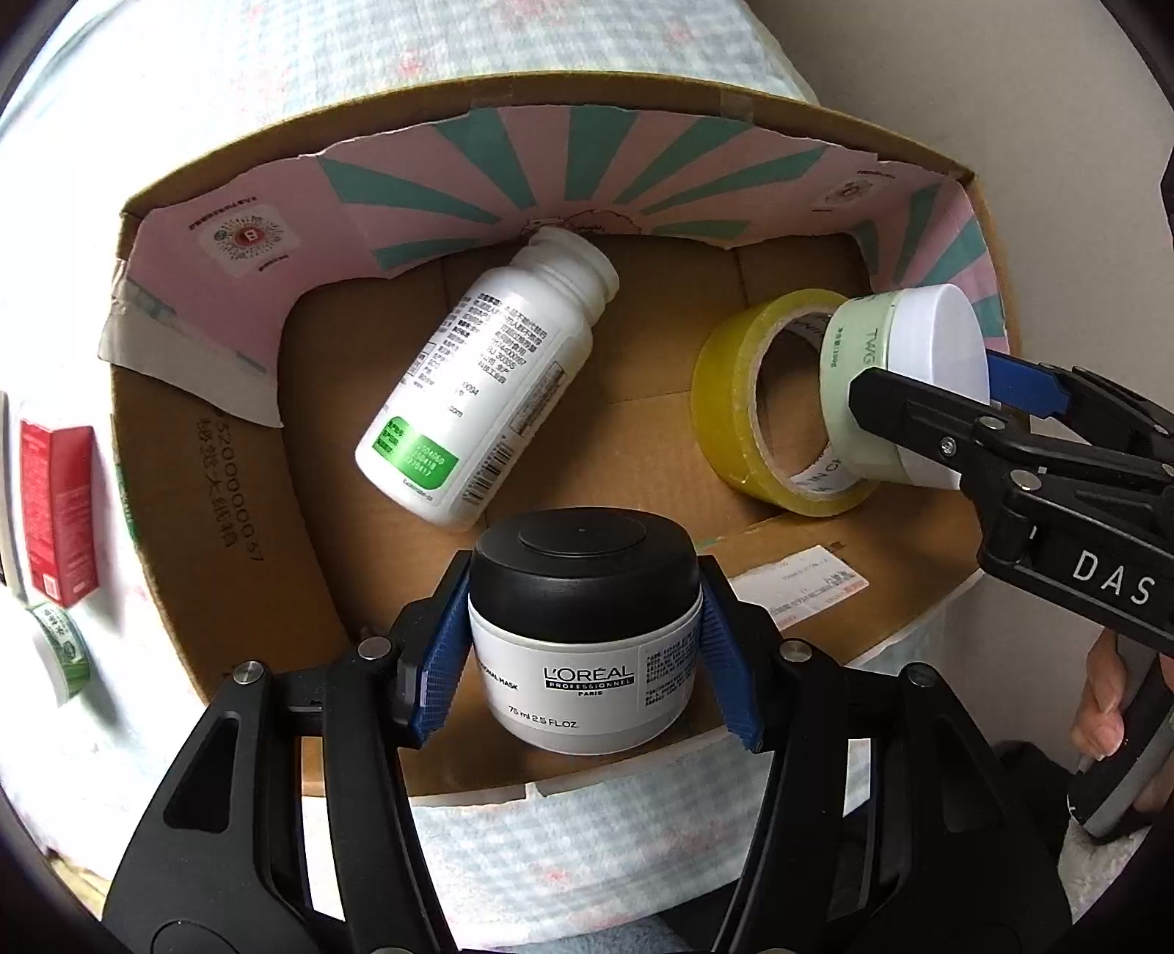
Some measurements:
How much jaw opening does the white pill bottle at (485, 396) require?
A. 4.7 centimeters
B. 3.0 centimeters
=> A
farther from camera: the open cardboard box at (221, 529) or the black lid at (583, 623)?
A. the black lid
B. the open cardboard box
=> B
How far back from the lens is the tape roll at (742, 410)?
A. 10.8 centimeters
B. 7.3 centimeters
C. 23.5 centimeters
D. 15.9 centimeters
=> D
